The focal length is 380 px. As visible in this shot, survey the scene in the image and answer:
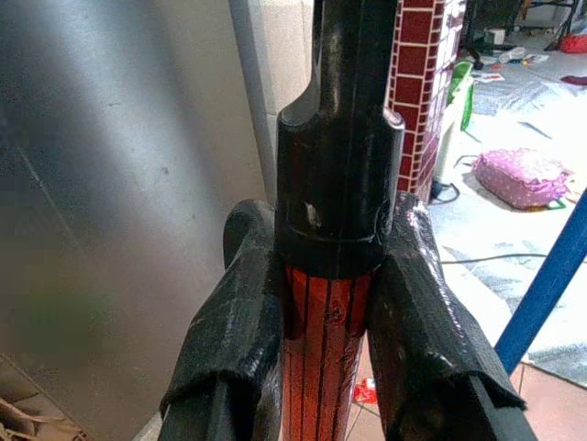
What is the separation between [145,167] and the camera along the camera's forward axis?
58.7 centimetres

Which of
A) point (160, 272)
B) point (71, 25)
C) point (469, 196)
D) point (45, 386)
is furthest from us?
point (469, 196)

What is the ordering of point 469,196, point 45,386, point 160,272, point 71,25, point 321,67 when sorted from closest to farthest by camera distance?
point 321,67, point 71,25, point 45,386, point 160,272, point 469,196

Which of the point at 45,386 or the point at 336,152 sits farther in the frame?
the point at 45,386

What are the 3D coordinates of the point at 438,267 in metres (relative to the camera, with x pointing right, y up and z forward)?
(0.028, -0.009, 0.072)

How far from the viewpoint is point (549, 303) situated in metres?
0.254

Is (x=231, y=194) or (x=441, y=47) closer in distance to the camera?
(x=441, y=47)

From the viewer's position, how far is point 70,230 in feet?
1.678

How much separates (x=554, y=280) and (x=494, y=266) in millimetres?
904

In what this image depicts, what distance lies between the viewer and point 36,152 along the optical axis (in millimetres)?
451

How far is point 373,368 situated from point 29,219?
524 millimetres

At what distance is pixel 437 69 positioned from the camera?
0.628m

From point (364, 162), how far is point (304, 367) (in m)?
0.058

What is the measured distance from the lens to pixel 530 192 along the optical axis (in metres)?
1.177

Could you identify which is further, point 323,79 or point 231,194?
point 231,194

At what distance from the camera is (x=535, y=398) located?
30.95 inches

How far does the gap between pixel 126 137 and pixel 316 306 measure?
0.551 m

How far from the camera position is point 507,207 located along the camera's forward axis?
4.097 feet

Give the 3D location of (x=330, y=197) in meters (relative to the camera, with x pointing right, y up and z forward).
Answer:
(0.006, 0.004, 0.064)

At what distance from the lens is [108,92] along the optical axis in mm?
505

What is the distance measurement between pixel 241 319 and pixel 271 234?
0.028m

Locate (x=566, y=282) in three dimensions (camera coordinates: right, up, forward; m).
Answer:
(0.182, -0.042, 0.247)

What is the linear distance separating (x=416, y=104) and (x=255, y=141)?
342 millimetres
